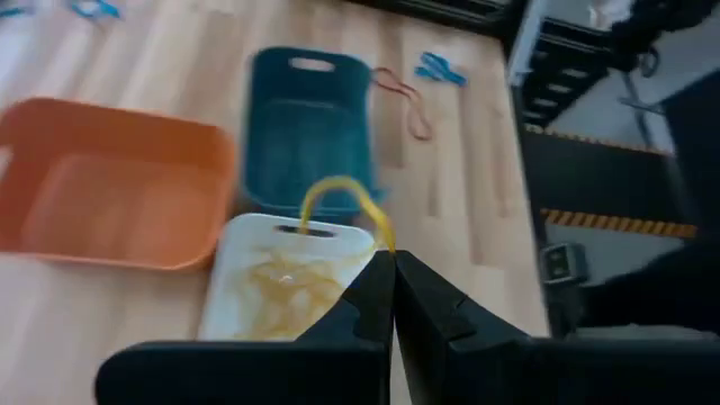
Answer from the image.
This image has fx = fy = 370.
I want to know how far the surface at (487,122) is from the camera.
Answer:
55.9 cm
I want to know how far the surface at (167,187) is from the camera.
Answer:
39.9 cm
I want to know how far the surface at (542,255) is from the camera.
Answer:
46.9 cm
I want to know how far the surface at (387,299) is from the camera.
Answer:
7.4 cm
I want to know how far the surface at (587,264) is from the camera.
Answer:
42.9 cm
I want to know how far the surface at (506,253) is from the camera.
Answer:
47.0 cm
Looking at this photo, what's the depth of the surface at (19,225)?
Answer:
34.0 cm
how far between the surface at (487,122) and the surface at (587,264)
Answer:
24.9 cm
